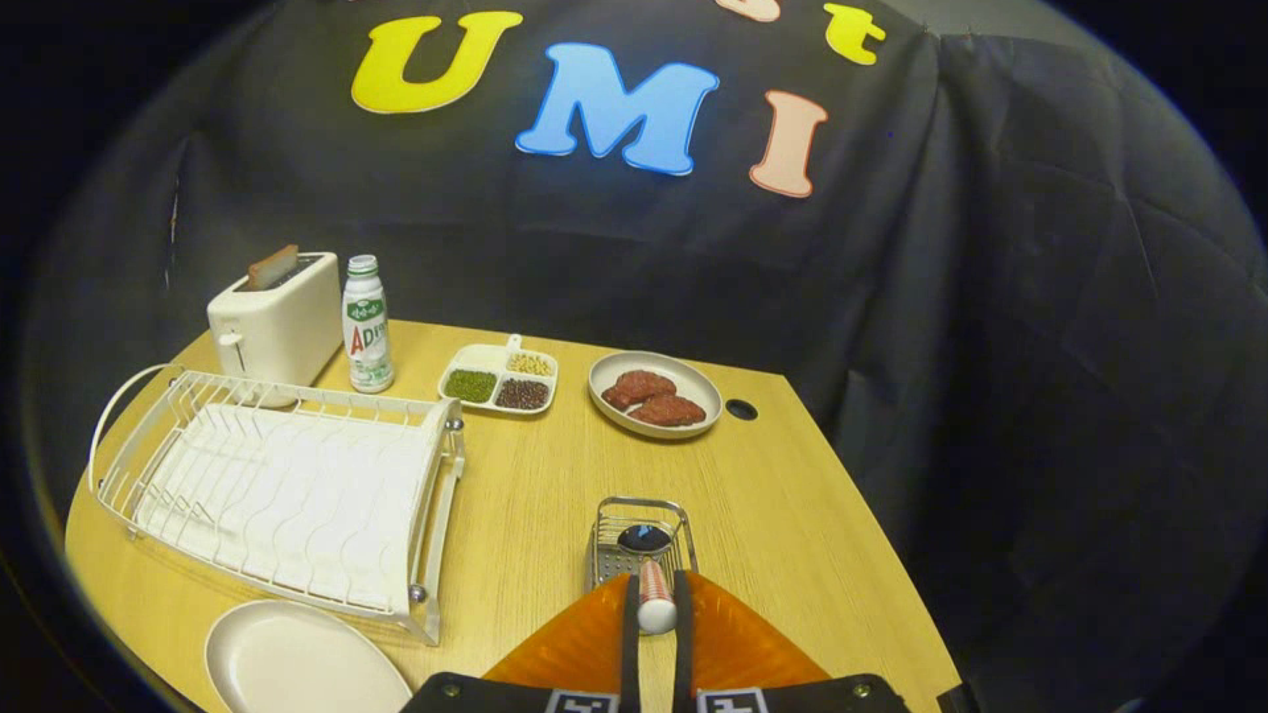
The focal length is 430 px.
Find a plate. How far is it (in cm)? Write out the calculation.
Pixel: (621, 362)
Endpoints: (589, 373), (718, 416)
Size in the image = sqrt((718 - 589)^2 + (416 - 373)^2) = 136 px
Physical size: about 20.4 cm
Distance = focal length * physical size / size in the image = 430 * 20.4 / 136 = 64.5 cm
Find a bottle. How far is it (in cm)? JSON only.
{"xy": [363, 292], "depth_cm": 39.6}
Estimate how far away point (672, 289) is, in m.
0.901
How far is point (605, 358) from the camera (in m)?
0.661
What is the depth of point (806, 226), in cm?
87.3
